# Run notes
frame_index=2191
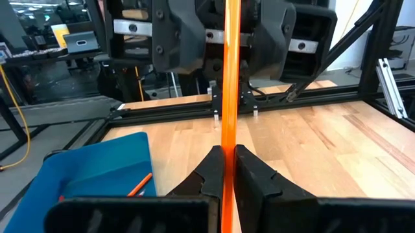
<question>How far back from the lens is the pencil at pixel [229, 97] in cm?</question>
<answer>About 9.8 centimeters</answer>
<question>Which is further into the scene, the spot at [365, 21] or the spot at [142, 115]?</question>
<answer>The spot at [142, 115]</answer>
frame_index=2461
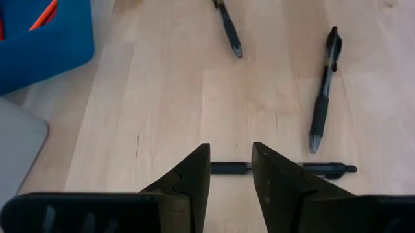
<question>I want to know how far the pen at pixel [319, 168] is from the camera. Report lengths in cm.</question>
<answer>About 17.6 centimeters</answer>
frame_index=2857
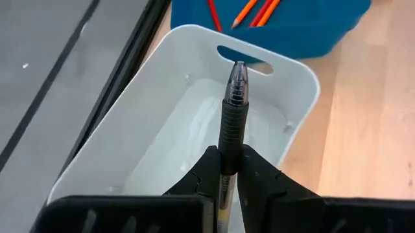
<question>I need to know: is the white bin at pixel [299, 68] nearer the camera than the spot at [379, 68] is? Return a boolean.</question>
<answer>True</answer>
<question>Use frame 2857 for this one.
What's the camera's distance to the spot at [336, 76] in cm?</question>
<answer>About 23.5 centimeters</answer>
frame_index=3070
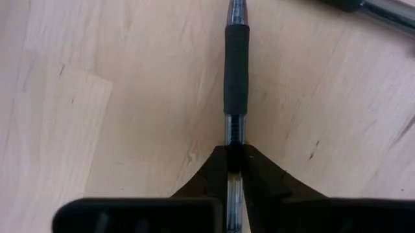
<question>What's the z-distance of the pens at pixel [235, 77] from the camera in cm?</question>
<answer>About 8.4 centimeters</answer>
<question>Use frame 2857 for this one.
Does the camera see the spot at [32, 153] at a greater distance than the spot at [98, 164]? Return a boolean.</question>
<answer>True</answer>
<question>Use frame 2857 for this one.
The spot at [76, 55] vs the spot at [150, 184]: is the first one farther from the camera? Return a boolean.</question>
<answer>True</answer>
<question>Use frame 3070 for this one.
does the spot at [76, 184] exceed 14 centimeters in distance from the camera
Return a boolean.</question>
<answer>False</answer>
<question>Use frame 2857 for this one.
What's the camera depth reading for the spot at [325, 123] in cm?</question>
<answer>About 21.9 centimeters</answer>
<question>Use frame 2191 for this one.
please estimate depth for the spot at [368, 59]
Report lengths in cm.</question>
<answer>About 52.7 centimeters</answer>
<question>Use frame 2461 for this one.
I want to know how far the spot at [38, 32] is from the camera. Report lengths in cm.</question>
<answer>About 21.7 centimeters</answer>
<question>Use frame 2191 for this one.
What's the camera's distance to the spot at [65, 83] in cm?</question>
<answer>About 318.4 centimeters</answer>
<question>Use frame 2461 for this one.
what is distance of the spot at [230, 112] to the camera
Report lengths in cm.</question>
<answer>About 21.5 centimeters</answer>
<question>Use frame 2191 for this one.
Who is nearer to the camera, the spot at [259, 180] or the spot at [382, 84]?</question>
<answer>The spot at [259, 180]</answer>
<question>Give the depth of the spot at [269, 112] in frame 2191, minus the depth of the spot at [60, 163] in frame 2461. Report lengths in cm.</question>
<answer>35.2 centimeters</answer>
